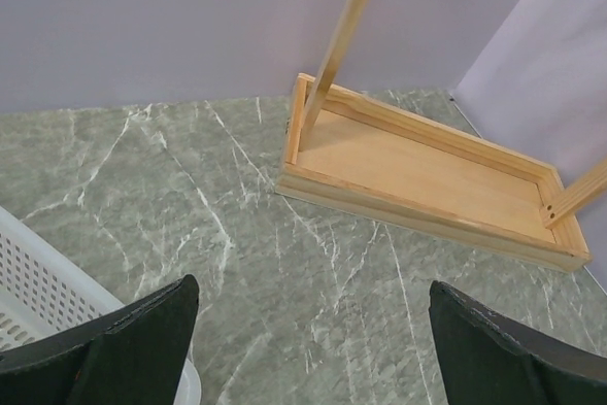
How far forward is the white basket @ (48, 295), measured from the fingertips along where the gripper points?
(A) 273 mm
(B) 170 mm
(C) 106 mm
C
how far is the white basket off the gripper centerline, left or right?
(A) 247 mm left
(B) 247 mm right
A
